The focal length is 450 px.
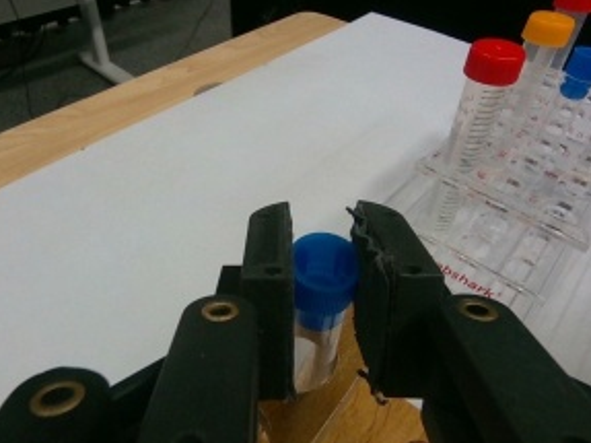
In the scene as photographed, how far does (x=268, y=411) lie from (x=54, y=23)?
2.316m

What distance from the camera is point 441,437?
0.236 feet

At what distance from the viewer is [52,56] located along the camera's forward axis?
69.56 inches

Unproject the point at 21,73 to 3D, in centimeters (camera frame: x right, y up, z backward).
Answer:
(-104.5, 56.6, -166.5)

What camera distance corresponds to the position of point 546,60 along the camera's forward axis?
231 millimetres

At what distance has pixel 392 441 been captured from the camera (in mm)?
175

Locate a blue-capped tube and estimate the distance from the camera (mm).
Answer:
(318, 308), 91 mm

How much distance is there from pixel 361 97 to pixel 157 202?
0.211 m

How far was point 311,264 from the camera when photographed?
9.2 cm

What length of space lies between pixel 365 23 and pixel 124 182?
36.7 centimetres

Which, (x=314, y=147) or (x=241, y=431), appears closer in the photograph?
(x=241, y=431)

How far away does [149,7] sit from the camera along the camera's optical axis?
2222 mm

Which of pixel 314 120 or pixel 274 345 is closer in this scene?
pixel 274 345

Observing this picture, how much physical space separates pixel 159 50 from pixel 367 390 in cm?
196.3

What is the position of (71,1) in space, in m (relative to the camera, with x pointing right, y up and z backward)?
(-0.780, 0.765, -1.526)

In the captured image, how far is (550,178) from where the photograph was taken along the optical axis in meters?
0.218

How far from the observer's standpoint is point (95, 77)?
5.486 ft

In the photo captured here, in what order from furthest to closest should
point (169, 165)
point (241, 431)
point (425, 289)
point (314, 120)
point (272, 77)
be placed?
1. point (272, 77)
2. point (314, 120)
3. point (169, 165)
4. point (425, 289)
5. point (241, 431)
